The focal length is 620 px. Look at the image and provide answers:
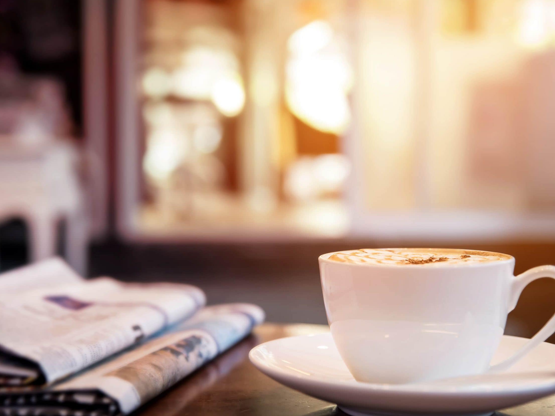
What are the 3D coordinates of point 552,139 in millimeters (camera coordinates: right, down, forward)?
(1737, -431, 3863)

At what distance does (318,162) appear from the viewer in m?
6.81

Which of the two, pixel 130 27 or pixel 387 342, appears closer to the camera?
pixel 387 342

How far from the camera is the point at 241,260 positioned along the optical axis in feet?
11.5

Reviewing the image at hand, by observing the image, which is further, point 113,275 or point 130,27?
point 130,27

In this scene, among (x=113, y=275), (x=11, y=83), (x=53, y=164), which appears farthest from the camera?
(x=11, y=83)

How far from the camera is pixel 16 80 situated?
12.6ft

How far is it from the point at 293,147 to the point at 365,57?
3.29 meters

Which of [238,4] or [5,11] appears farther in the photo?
[238,4]

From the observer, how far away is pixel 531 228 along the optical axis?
385 centimetres

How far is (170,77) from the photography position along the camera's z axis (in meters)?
5.87

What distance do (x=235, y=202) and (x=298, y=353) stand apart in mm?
6097

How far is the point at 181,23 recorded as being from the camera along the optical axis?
581cm

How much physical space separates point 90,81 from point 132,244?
111 cm

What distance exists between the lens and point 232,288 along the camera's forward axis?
2.69 m

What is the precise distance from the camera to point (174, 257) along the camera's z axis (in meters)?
3.59

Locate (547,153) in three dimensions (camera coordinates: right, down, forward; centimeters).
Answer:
(171, -34, 387)

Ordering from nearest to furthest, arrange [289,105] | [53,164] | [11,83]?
1. [53,164]
2. [11,83]
3. [289,105]

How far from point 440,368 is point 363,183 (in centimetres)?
354

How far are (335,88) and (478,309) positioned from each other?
653 cm

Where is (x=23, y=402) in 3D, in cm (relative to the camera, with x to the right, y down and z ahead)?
(-17, 13, 41)

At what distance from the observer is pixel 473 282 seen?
38 cm

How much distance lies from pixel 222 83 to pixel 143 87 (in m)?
2.25
